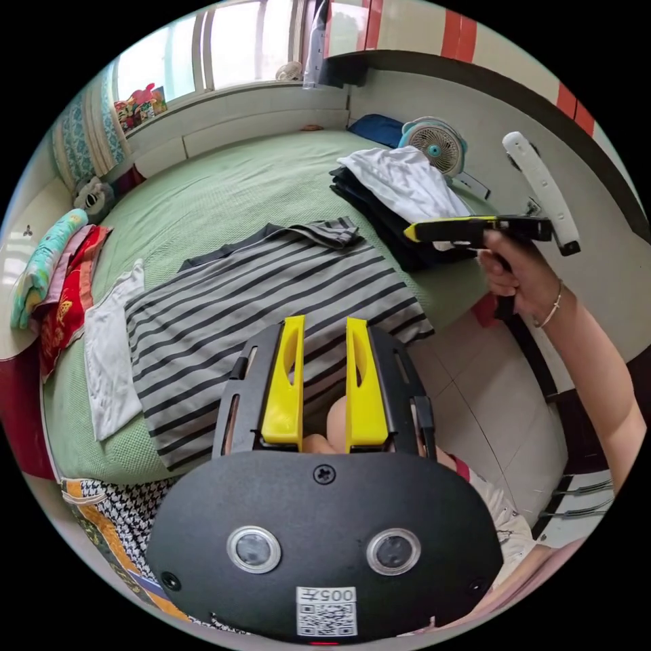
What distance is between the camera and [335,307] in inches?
13.96

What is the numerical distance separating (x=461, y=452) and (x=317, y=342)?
3.368 ft

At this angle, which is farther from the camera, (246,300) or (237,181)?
(237,181)

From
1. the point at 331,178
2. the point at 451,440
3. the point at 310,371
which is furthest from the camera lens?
the point at 451,440

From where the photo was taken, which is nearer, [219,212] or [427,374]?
[219,212]

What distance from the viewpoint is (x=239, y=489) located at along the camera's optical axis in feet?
0.133

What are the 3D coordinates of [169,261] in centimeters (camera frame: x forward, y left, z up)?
(39.7, 44.5, 19.4)

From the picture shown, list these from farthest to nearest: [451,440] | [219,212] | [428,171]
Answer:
1. [451,440]
2. [219,212]
3. [428,171]

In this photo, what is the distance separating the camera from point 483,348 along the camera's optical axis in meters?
0.965

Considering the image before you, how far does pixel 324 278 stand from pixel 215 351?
0.259 m

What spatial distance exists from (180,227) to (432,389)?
126.5cm

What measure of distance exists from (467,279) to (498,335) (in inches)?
37.88

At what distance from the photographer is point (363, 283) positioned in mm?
372

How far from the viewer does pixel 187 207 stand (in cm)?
50.5

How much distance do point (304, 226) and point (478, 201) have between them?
3.236ft

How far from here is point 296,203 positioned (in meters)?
0.512

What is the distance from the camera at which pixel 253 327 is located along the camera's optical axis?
0.341 m

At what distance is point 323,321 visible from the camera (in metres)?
0.342

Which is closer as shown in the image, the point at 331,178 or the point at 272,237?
the point at 272,237

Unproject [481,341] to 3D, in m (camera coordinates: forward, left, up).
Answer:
(0.981, -0.968, -0.066)

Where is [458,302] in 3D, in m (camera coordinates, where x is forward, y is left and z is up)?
(0.449, -0.354, 0.079)

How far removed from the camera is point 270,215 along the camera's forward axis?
0.483 metres

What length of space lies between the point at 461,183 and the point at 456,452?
149.7 centimetres
